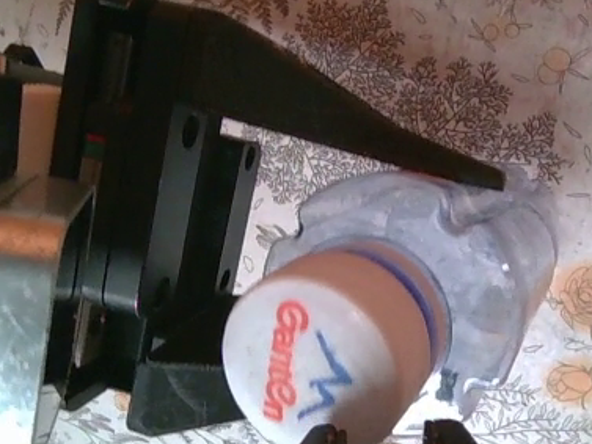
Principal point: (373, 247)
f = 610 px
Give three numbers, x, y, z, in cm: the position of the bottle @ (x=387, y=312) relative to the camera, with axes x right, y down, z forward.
(0.2, 1.1, 10.4)
